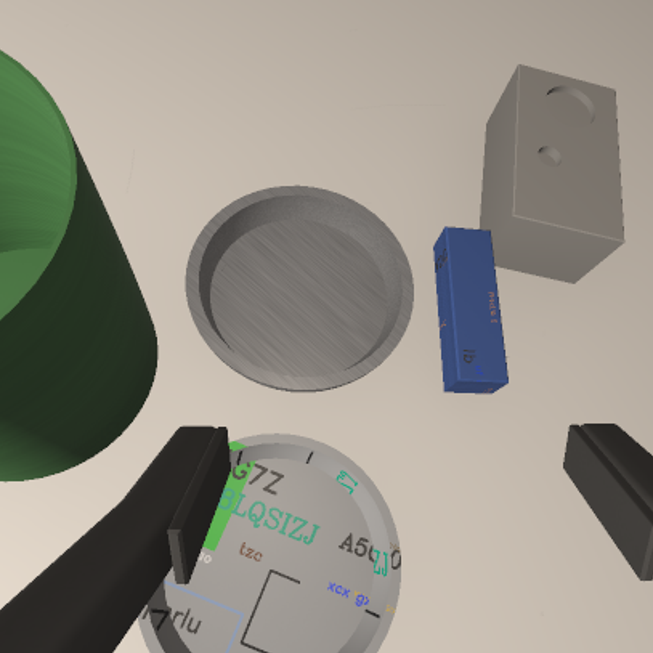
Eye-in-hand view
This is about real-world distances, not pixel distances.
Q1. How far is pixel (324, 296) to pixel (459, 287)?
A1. 5.5 centimetres

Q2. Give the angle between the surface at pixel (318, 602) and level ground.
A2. 0 deg

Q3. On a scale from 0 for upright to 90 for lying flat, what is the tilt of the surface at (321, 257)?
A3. 90 deg

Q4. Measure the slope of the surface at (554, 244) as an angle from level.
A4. 90 deg

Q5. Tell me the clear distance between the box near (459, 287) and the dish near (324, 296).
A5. 1.5 centimetres

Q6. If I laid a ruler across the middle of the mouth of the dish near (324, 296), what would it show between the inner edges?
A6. 7.8 centimetres

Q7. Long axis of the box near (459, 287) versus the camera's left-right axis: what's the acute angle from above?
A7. 89 deg

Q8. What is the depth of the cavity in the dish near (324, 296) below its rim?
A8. 1.3 centimetres

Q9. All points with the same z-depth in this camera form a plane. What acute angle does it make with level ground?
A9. 24 deg

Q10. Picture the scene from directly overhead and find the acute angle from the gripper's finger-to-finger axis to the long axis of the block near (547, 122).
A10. 81 deg

